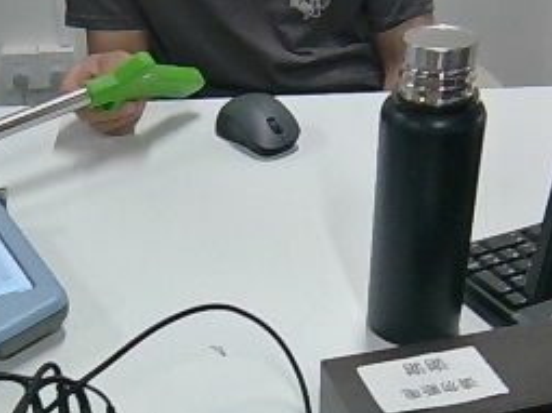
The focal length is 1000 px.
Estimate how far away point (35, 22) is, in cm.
231.8
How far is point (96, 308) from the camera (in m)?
0.803
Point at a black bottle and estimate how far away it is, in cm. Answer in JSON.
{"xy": [431, 117], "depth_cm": 65.1}
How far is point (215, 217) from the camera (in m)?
0.916
